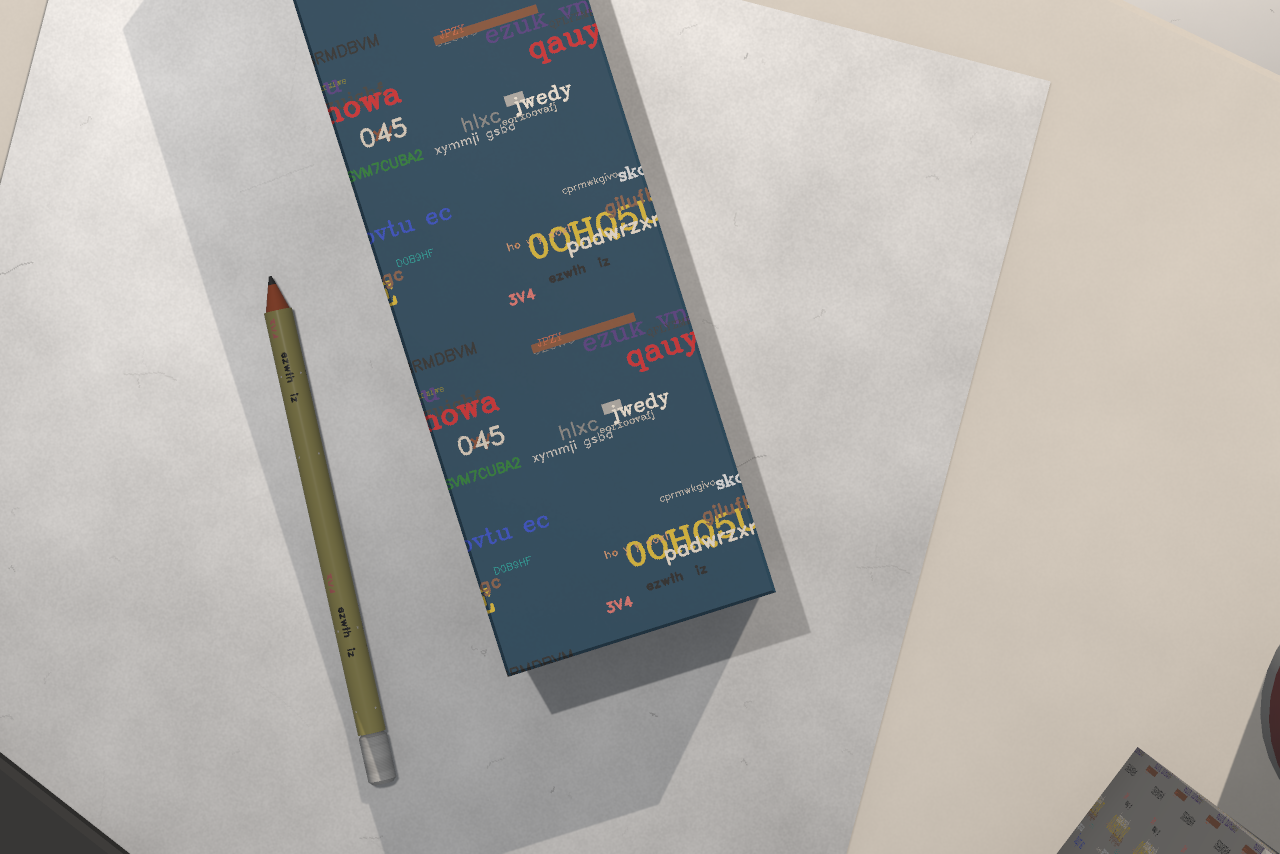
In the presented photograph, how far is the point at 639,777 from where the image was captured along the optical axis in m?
0.988

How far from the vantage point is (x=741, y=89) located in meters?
0.985

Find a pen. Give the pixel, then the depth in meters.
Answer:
[328,538], 0.980 meters

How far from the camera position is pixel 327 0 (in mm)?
919

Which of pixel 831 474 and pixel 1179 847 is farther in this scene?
pixel 831 474

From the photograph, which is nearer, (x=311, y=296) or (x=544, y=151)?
(x=544, y=151)

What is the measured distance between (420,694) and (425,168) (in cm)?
14.9

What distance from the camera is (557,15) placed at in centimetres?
91.9

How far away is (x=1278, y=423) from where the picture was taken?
0.988m

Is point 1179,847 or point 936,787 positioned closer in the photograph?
point 1179,847

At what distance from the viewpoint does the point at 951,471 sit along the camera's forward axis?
38.92 inches

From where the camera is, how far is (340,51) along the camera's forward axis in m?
0.920

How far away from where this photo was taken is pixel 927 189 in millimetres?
985

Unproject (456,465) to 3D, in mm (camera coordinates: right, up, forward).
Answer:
(-44, -9, 921)

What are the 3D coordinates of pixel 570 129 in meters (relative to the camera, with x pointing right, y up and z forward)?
(-0.017, 0.072, 0.919)

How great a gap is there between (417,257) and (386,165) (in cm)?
2.3

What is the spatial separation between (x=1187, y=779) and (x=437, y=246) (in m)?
0.244
